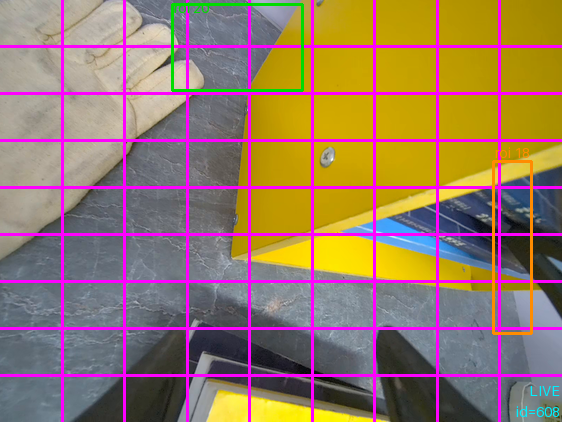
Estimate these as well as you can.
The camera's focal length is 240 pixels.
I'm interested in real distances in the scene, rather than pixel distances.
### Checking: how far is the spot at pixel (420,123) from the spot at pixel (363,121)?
30 mm

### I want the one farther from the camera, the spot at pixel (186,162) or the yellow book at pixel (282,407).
The spot at pixel (186,162)

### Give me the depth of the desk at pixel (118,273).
180 mm

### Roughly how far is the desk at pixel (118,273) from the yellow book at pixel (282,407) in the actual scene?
147 mm

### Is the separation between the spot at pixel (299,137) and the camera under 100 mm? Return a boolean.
False

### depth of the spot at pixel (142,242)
193 mm

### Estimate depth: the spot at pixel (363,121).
113 mm

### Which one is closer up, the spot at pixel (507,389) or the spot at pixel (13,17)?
The spot at pixel (13,17)

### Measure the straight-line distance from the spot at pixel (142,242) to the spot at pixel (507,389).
677 mm

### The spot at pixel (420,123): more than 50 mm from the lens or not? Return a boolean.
True

